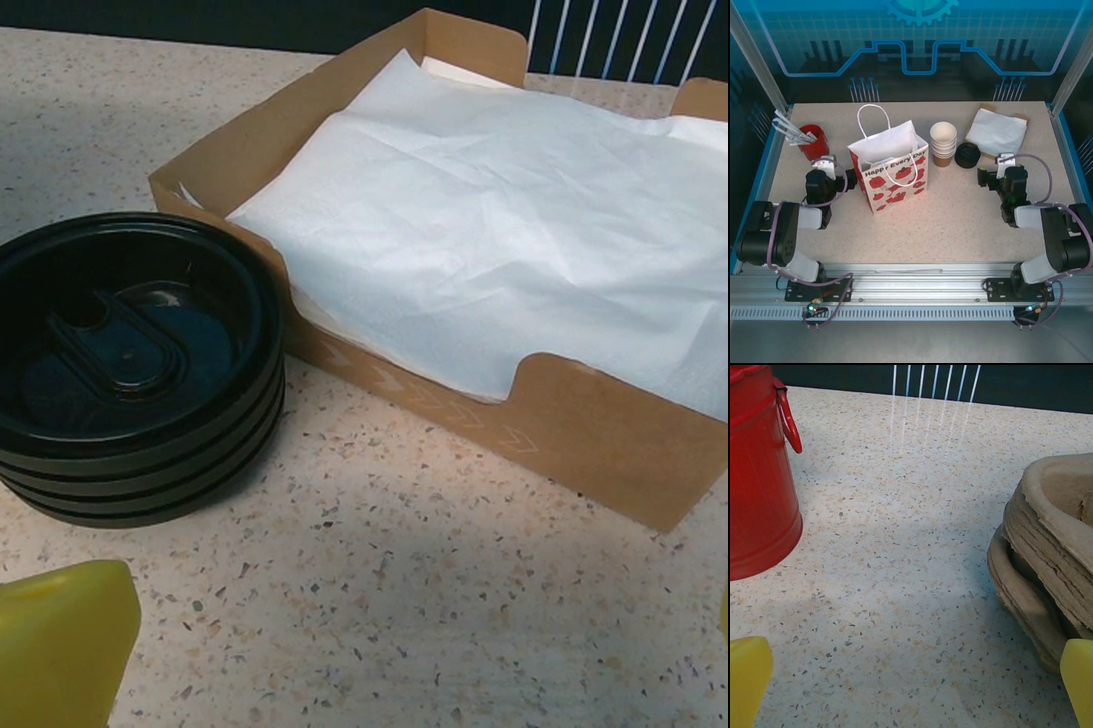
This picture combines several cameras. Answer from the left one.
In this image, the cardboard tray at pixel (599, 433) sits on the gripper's right.
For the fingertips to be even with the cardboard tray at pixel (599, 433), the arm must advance 3in.
